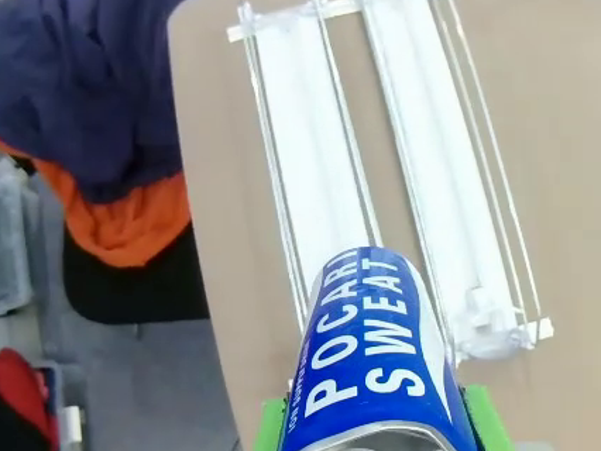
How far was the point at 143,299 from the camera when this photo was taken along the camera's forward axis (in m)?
1.005

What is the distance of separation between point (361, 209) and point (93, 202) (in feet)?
2.457

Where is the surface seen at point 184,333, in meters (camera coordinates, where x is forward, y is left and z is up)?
(1.411, 0.337, -0.301)

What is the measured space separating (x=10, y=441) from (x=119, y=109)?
3.205 feet

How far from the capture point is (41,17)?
75.0 centimetres

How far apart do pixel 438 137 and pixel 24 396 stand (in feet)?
4.231

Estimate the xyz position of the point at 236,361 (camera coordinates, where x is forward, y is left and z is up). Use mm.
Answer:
(464, 62, -126)

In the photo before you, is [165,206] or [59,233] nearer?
[165,206]

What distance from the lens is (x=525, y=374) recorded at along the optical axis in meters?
0.423

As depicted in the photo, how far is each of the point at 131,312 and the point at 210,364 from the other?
17.18 inches

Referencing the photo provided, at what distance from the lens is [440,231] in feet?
1.473

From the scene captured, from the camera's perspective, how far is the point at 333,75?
1.603 ft

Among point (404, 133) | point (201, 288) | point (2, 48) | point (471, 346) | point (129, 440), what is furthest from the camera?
point (129, 440)

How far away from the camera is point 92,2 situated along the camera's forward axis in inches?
28.93

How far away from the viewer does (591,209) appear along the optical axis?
43.6 cm

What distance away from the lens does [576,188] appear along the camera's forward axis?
0.442m

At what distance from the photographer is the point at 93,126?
898 mm

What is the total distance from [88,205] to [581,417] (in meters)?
0.984

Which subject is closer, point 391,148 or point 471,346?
point 471,346

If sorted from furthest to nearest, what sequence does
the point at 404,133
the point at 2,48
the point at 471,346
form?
the point at 2,48 → the point at 404,133 → the point at 471,346

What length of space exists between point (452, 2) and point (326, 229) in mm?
277

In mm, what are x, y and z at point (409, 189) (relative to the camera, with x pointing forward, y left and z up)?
(459, -99, 34)

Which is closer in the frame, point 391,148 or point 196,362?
point 391,148
